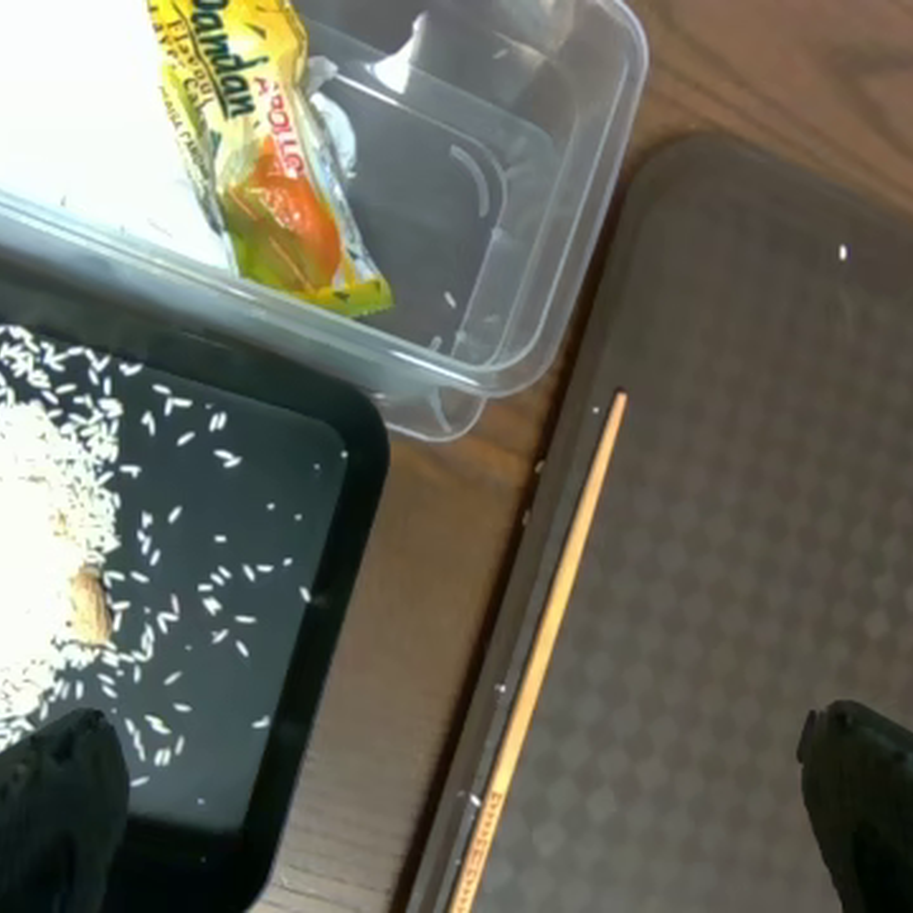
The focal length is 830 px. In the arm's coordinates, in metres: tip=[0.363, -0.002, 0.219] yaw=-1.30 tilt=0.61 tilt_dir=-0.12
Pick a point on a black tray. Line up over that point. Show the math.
Black tray: pixel (290, 505)
Going straight down, the gripper lands at: (300, 602)
Gap right in the image ≈ -0.004 m
Gap up in the image ≈ 0.037 m
Image right, in the arm's axes = (cos(yaw), sin(yaw)) = (cos(-1.30), sin(-1.30)) = (0.267, -0.964)
Image up, in the arm's axes = (-sin(yaw), cos(yaw)) = (0.964, 0.267)
Move = gap right × image right + gap up × image up = -0.004 × (0.267, -0.964) + 0.037 × (0.964, 0.267) = (0.035, 0.014) m
Target = tip + move = (0.363, -0.002) + (0.035, 0.014) = (0.398, 0.012) m
Length of the move = √(0.035² + 0.014²) = 0.038 m
Lined up already (within 0.02 m)? 0.038 ≥ 0.02, so no
